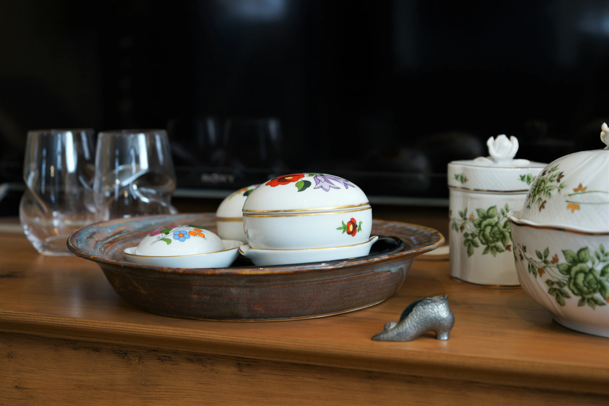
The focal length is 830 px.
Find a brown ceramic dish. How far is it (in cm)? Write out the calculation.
Location: (247, 280)
Edges: (70, 250), (402, 280)
Size in the image = √((402 - 70)² + (280 - 250)²) = 333 px
Real size ≈ 24.4 cm
Depth = focal length × real size / size in the image = 830 × 24.4 / 333 = 60.8 cm
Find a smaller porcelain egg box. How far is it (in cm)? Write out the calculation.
Location: (179, 241)
Edges: (137, 245), (220, 239)
Size in the image = √((220 - 137)² + (245 - 239)²) = 83 px
Real size ≈ 6.5 cm
Depth = focal length × real size / size in the image = 830 × 6.5 / 83 = 65.0 cm
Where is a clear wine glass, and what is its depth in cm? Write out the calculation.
Location: (56, 187)
Edges: (48, 254), (65, 129)
Size in the image = √((65 - 48)² + (254 - 129)²) = 126 px
Real size ≈ 13.3 cm
Depth = focal length × real size / size in the image = 830 × 13.3 / 126 = 87.6 cm
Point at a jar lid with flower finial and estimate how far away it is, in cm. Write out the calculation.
Location: (494, 169)
Edges: (448, 175), (543, 163)
Size in the image = √((543 - 448)² + (175 - 163)²) = 96 px
Real size ≈ 8.0 cm
Depth = focal length × real size / size in the image = 830 × 8.0 / 96 = 69.2 cm
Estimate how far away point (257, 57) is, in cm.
102.1
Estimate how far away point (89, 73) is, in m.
1.105
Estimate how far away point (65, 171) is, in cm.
87.4
